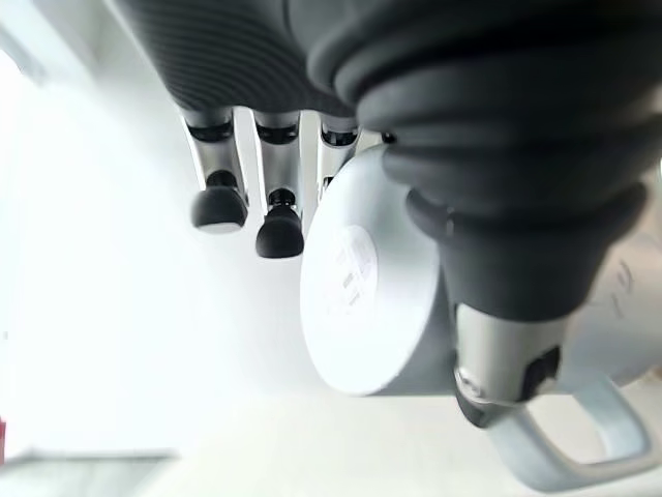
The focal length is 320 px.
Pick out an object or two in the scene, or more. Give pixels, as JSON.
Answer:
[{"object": "mug", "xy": [373, 290]}]

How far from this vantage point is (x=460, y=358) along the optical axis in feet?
0.274

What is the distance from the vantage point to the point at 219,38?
7.1 cm

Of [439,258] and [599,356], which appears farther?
[599,356]

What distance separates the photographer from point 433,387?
0.099m

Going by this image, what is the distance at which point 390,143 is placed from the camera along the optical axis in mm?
72

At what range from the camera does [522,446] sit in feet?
0.310

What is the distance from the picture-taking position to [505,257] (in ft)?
0.201

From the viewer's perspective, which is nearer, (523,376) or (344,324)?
(523,376)

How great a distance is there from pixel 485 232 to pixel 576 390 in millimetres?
86

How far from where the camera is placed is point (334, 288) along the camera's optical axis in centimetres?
12.2

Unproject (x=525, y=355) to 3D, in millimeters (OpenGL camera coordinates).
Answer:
(42, -20, -73)

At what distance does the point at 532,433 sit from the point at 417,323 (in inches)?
1.94

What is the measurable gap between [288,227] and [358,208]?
0.137 ft

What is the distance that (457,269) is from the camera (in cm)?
7.0

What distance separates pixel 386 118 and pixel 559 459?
106 mm

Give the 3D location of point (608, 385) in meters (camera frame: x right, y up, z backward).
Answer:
(0.088, -0.039, -0.106)

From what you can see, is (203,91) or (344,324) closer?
(203,91)
